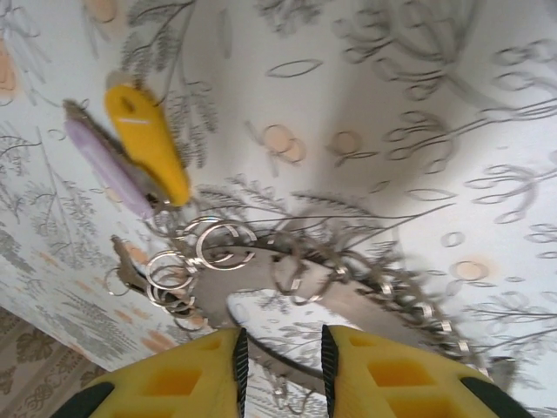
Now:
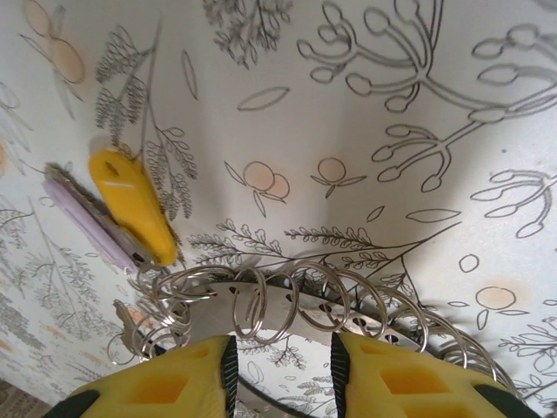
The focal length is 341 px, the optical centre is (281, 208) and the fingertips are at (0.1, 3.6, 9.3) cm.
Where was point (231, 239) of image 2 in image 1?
[239, 192]
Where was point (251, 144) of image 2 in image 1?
[275, 108]
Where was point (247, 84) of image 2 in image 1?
[281, 51]
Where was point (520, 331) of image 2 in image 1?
[482, 300]
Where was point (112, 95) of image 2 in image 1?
[142, 41]
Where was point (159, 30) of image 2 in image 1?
out of view
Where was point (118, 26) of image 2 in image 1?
out of view
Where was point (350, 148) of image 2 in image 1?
[367, 125]
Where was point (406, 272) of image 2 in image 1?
[397, 240]
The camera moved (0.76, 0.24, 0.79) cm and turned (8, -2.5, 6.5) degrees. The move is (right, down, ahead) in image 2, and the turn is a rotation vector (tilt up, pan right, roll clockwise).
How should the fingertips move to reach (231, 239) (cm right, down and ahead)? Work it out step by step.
Match in image 1: (239, 192)
Lens distortion: small
With the camera's turn undone = (239, 192) rotated by (-8, 2.5, -6.5) degrees = (255, 244)
Shift in x = 255 − 231 = 24 px
Pixels from centre = 255 − 281 = -26 px
Depth = (focal length × move right − pixels from centre × move ahead) / shift = (341 × 0.76 − (-26) × 0.79) / 24 = (259.16 − (-20.54)) / 24 = 279.7 / 24 = 11.7 cm
Right of the camera = (x − centre x) × depth / focal length = (231 − 281) × 11.7 / 341 = -1.7 cm
Down from the camera = (y − centre y) × depth / focal length = (239 − 208) × 11.7 / 341 = 1.1 cm
Offset = (right, down, depth) − fingertips = (-1.7, 1.1, 11.7) − (0.1, 3.6, 9.3) = (-1.8, -2.5, 2.4) cm
Is that point where the fingertips would close? no
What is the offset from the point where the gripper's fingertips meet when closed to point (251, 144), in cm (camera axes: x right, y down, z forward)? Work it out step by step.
Match in image 1: (275, 108)
Lens distortion: small
With the camera's turn undone = (275, 108) rotated by (-8, 2.5, -6.5) degrees = (282, 158)
Shift in x = 282 − 251 = 31 px
Pixels from centre = 282 − 281 = 1 px
Depth = (focal length × move right − pixels from centre × move ahead) / shift = (341 × 0.76 − 1 × 0.79) / 31 = (259.16 − 0.79) / 31 = 258.37 / 31 = 8.3 cm
Right of the camera = (x − centre x) × depth / focal length = (251 − 281) × 8.3 / 341 = -0.7 cm
Down from the camera = (y − centre y) × depth / focal length = (144 − 208) × 8.3 / 341 = -1.6 cm
Offset = (right, down, depth) − fingertips = (-0.7, -1.6, 8.3) − (0.1, 3.6, 9.3) = (-0.8, -5.2, -1.0) cm
Is that point where the fingertips would close? no
